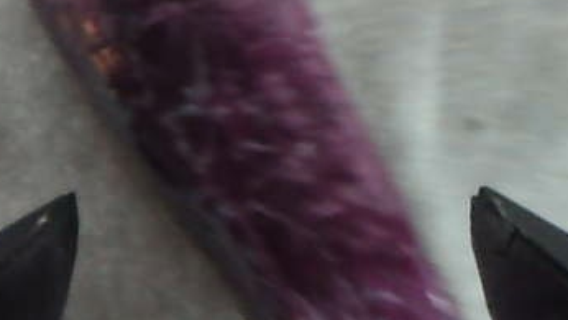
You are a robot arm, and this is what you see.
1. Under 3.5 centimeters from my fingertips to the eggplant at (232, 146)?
yes
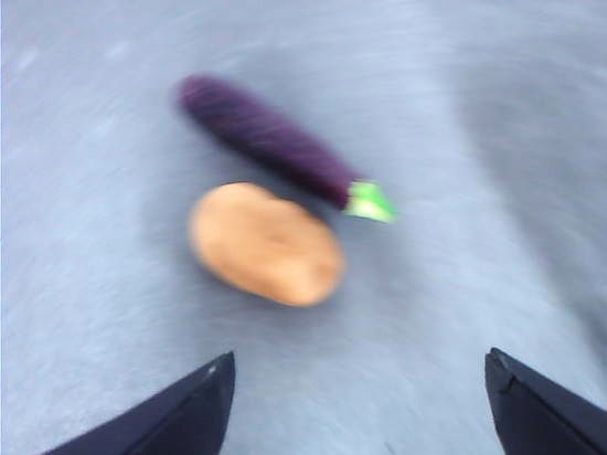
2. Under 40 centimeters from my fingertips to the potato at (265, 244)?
yes
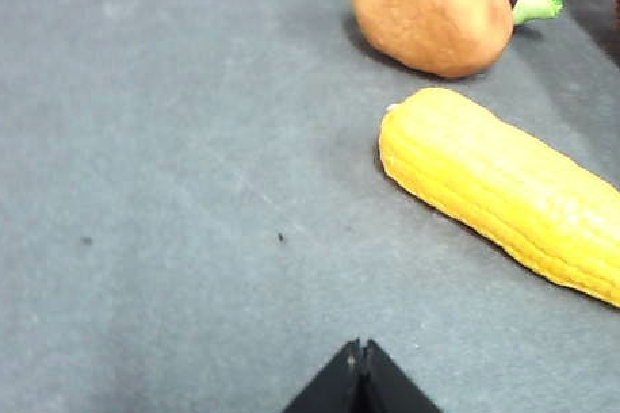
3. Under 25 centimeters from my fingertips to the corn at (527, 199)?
yes
